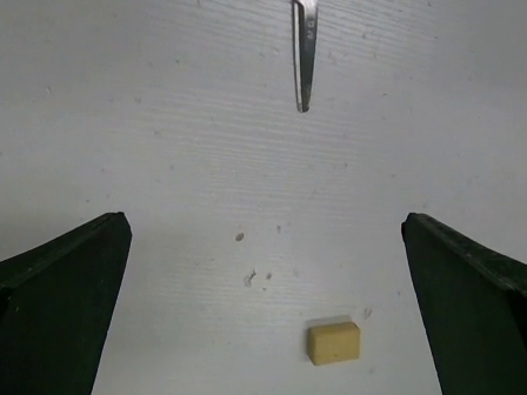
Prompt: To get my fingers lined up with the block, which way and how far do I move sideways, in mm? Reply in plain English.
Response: The arm's lateral step to align the jaws with the block is 37 mm to the right.

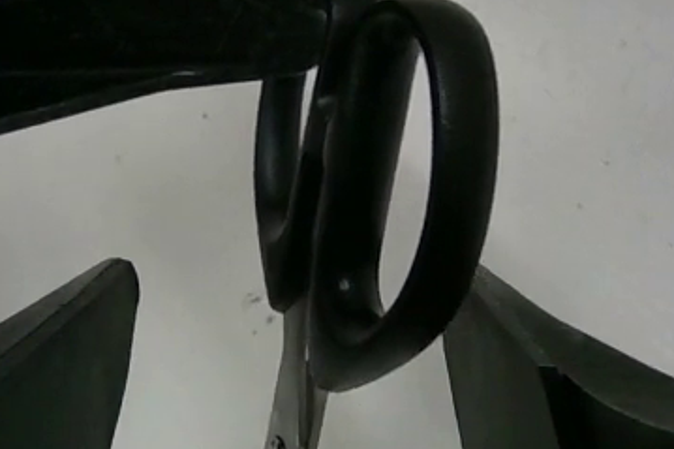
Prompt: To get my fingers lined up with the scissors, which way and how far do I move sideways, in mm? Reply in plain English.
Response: The arm's lateral step to align the jaws with the scissors is 7 mm to the right.

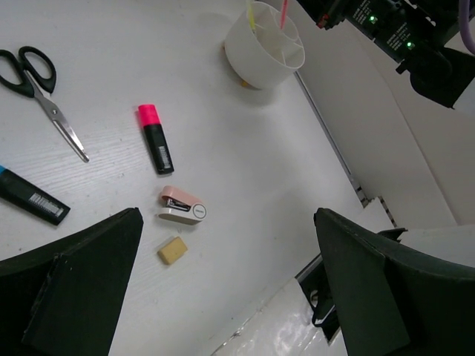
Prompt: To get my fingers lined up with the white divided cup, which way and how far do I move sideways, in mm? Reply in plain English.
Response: The arm's lateral step to align the jaws with the white divided cup is 52 mm to the right.

